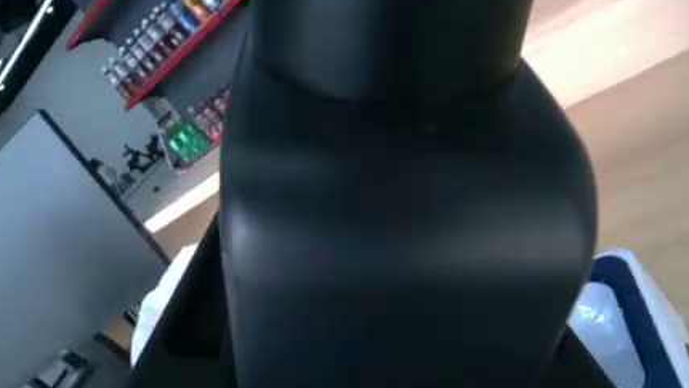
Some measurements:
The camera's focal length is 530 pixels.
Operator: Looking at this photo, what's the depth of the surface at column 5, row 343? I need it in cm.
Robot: 80.6 cm, roughly.
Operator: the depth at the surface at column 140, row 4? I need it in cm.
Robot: Maybe 222.1 cm.
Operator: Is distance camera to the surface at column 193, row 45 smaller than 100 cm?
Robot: no
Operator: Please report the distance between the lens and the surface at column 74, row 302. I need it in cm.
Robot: That's 79.7 cm.
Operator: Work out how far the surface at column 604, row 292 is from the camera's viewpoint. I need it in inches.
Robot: 10.9 in or so.
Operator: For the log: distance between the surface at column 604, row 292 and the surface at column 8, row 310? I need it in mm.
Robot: My estimate is 846 mm.
